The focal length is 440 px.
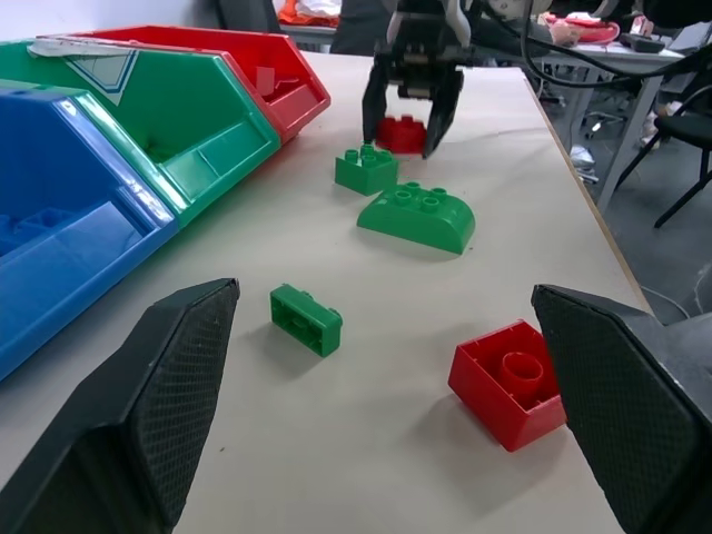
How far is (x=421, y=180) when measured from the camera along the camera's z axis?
320mm

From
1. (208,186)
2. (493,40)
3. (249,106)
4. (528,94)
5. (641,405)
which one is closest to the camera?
(641,405)

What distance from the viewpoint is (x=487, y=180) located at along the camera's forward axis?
324mm

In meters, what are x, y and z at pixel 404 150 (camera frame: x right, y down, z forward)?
(0.041, -0.095, 0.358)

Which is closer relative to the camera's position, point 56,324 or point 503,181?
point 56,324

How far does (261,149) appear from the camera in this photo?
0.886 ft

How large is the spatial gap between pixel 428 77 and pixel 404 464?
29.8 cm

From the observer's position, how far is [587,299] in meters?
0.085

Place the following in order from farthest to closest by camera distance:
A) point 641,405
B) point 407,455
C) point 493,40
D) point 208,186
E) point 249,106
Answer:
point 493,40, point 249,106, point 208,186, point 407,455, point 641,405

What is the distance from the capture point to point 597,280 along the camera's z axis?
223 mm

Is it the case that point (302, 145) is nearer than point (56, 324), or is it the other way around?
point (56, 324)

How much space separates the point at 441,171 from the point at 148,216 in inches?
8.76

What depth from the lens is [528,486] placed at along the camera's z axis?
13.1cm

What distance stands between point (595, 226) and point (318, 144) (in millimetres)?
224

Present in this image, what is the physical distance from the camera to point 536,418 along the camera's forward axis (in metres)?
0.127

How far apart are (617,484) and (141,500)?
0.074 metres

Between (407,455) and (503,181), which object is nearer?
(407,455)

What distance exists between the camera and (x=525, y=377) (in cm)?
14.5

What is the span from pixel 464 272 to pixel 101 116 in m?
0.183

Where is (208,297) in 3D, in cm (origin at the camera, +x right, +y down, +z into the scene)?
(-2.8, 0.6, 8.4)

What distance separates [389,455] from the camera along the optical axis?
13.8 centimetres

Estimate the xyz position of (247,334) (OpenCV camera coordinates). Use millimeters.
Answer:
(-44, 27, 180)
